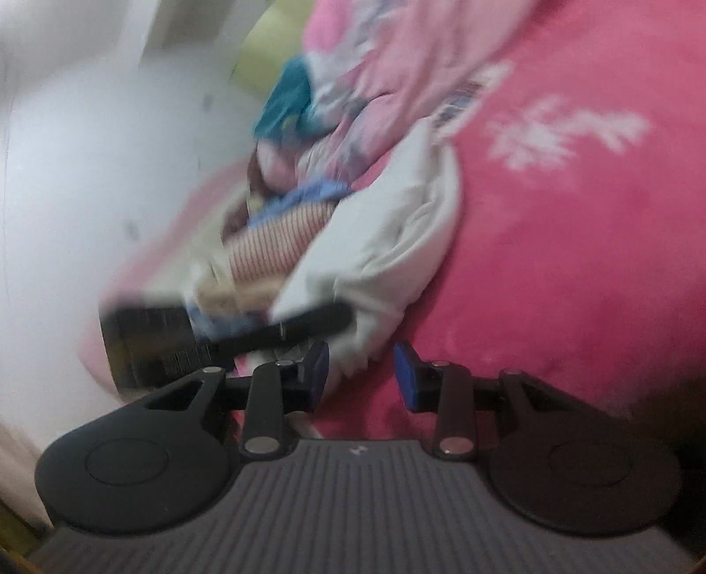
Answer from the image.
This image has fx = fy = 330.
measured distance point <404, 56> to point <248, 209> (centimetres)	110.4
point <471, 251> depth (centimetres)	17.6
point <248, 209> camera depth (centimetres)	148.2
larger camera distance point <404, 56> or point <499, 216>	point <404, 56>
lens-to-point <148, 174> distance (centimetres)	152.2
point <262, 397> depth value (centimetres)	7.5
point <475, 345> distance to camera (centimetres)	13.2
